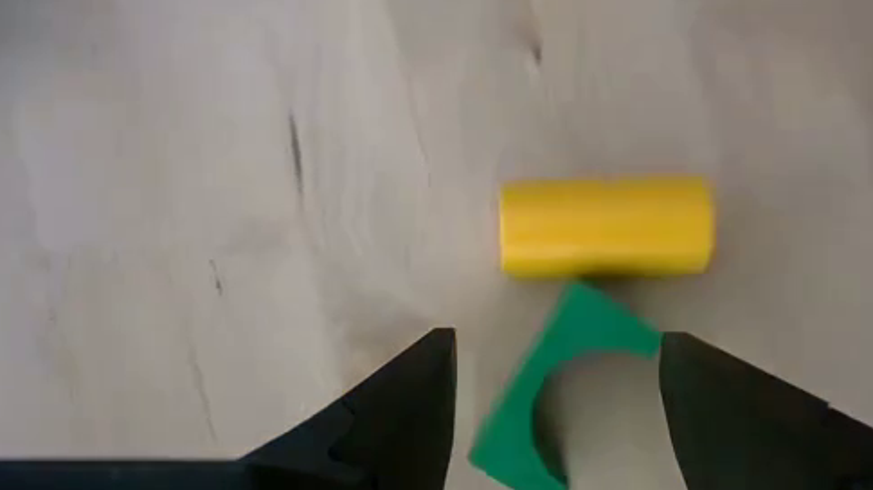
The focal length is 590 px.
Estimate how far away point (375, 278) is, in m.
0.197
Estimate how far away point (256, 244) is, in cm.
19.9
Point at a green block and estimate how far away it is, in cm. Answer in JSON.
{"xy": [591, 326], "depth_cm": 16.8}
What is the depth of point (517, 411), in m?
0.168
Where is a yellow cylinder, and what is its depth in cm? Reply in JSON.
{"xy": [627, 226], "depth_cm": 16.4}
